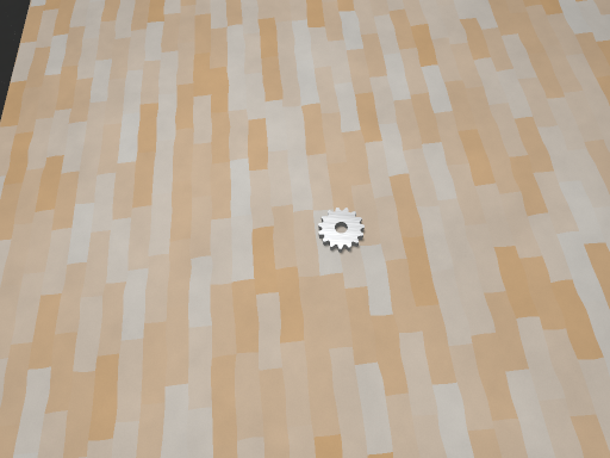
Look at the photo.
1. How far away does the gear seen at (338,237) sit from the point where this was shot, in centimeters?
37.8
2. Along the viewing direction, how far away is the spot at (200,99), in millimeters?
463
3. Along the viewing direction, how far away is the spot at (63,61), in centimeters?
49.8
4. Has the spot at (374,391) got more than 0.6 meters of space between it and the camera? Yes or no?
no
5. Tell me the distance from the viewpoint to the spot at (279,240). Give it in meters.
0.390
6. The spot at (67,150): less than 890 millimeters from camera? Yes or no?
yes
